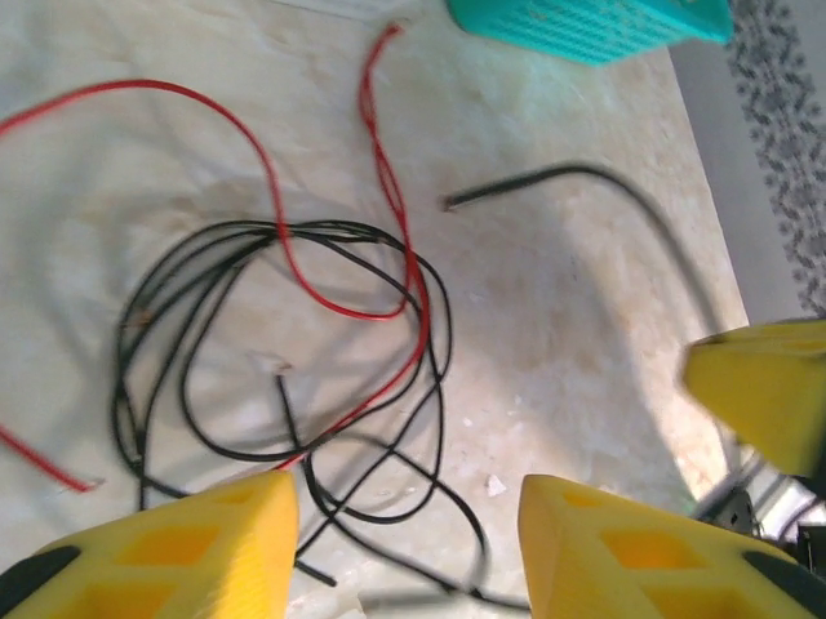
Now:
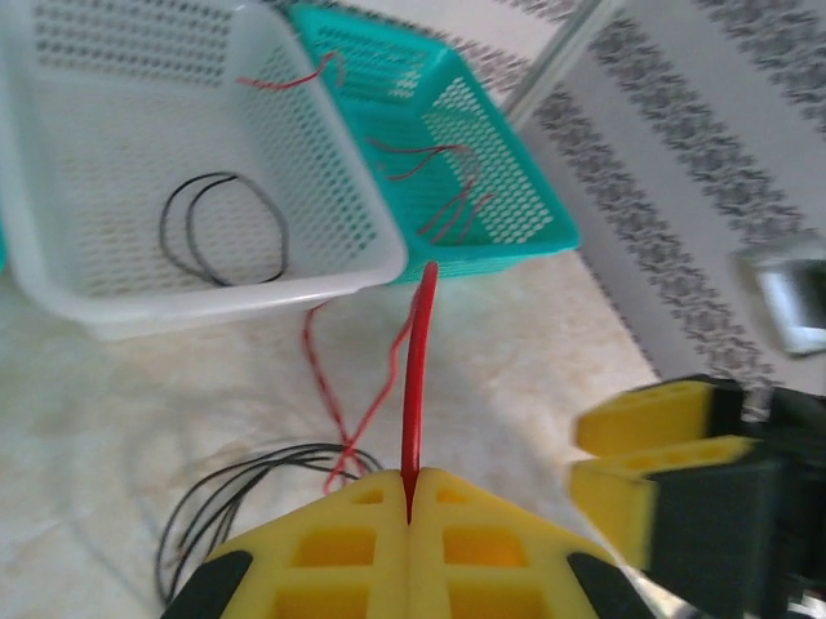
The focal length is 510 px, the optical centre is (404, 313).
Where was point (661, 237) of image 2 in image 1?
[788, 77]
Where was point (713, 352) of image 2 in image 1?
[799, 234]
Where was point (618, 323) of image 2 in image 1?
[702, 177]
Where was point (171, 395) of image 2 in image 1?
[138, 80]
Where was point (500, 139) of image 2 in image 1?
out of view
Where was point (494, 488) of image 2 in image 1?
[557, 328]
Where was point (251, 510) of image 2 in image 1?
[254, 286]
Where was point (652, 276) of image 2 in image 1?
[757, 128]
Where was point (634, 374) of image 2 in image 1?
[708, 240]
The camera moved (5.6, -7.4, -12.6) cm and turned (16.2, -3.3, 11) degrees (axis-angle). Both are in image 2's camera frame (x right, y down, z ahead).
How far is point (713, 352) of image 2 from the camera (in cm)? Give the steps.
Match in image 1: (799, 234)
Lens distortion: small
Corrected for the turn = (799, 234) rotated by (-16.2, 3.3, -11) degrees = (828, 299)
Parallax in x = 828 - 713 = 115 px
Pixels from centre = 828 - 404 = 424 px
Depth = (focal length * move right - pixels from centre * move ahead) / parallax = (510 * 5.6 - 424 * (-12.6)) / 115 = (2856 - (-5342.4)) / 115 = 8198.4 / 115 = 71.3 cm
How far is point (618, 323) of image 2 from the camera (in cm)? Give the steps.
Match in image 1: (702, 177)
Lens distortion: small
Corrected for the turn = (702, 177) rotated by (-16.2, 3.3, -11) degrees = (709, 266)
Parallax in x = 709 - 618 = 91 px
Pixels from centre = 709 - 404 = 305 px
Depth = (focal length * move right - pixels from centre * move ahead) / parallax = (510 * 5.6 - 305 * (-12.6)) / 91 = (2856 - (-3843)) / 91 = 6699 / 91 = 73.6 cm
